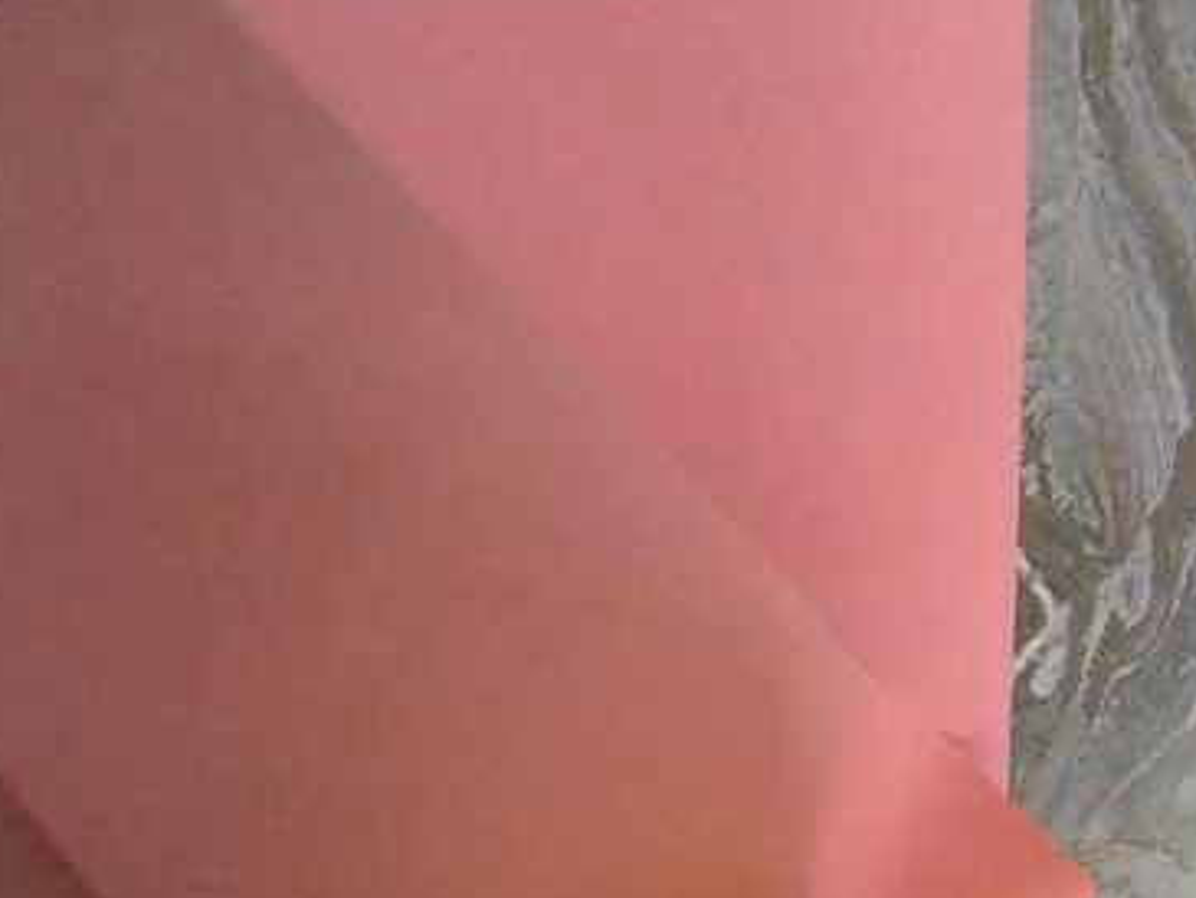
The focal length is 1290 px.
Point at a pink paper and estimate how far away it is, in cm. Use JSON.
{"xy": [404, 696], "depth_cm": 6.3}
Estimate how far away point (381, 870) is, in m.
0.06
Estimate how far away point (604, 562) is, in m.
0.07
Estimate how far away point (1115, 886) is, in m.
0.12
